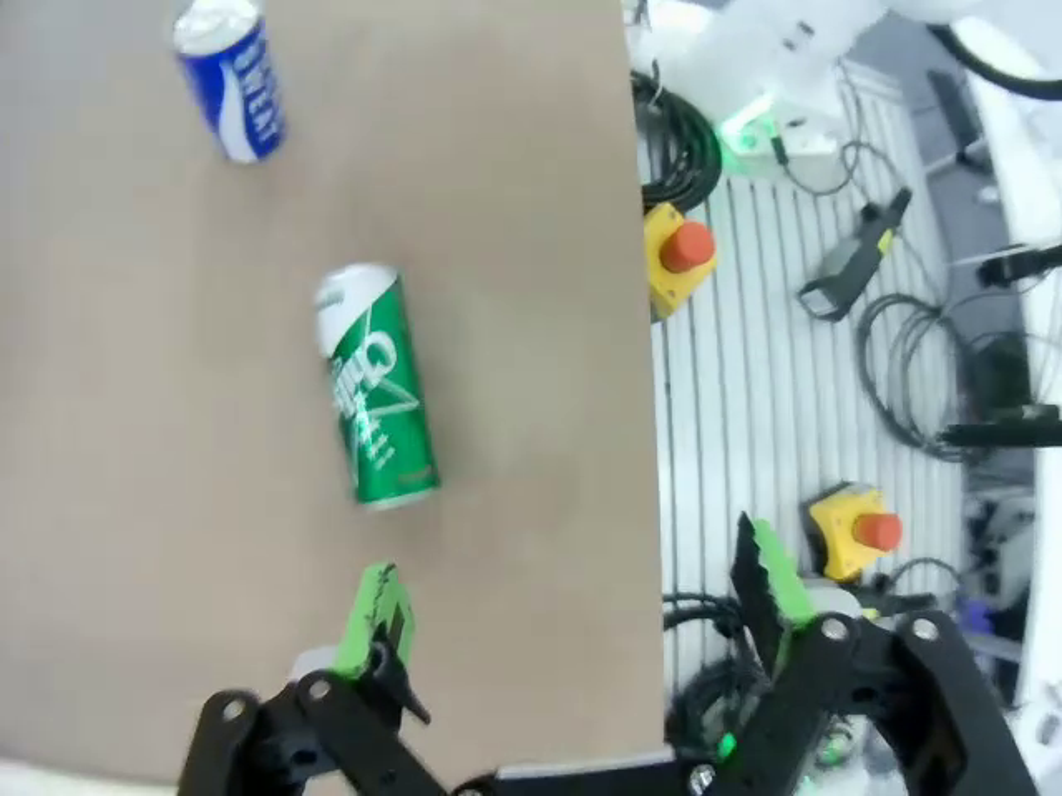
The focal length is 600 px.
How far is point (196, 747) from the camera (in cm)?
7.9
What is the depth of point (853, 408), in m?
0.608
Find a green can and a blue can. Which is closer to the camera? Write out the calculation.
Green can: pixel (379, 413), depth ≈ 31.8 cm
Blue can: pixel (234, 78), depth ≈ 26.4 cm
Comparison: 26.4 < 31.8
Closer to the camera: blue can
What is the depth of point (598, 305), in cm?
40.6
